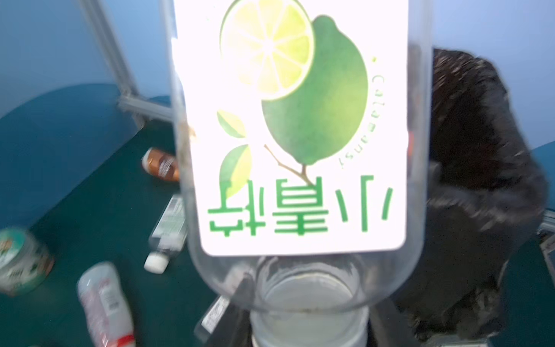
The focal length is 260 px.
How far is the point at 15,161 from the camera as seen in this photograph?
0.595 metres

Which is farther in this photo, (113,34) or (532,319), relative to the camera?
(113,34)

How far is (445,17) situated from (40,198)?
0.922 m

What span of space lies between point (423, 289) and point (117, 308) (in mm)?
477

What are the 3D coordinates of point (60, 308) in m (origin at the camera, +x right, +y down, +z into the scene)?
(-0.389, 0.224, 0.525)

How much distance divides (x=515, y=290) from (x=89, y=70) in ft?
3.528

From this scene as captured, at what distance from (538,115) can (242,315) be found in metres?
0.630

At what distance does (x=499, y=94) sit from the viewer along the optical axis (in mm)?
309

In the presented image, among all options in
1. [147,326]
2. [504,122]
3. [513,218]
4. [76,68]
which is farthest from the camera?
[76,68]

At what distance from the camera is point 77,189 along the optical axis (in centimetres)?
67.8

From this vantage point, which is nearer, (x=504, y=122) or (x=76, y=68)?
(x=504, y=122)

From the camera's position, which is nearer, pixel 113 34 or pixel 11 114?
pixel 11 114

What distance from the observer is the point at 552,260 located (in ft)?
1.804

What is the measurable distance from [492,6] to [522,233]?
0.347 meters

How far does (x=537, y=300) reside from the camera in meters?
0.490

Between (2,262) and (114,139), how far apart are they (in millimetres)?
370

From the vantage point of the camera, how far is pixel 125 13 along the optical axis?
24.80 inches

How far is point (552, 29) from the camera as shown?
34.2 centimetres

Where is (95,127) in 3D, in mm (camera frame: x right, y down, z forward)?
(-484, -120, 725)

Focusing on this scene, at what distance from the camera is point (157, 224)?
0.618m

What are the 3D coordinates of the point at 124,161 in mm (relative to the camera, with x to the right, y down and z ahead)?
(-410, -36, 733)

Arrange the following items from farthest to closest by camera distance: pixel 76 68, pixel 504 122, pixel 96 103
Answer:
pixel 96 103
pixel 76 68
pixel 504 122

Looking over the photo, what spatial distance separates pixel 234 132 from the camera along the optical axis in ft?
0.236
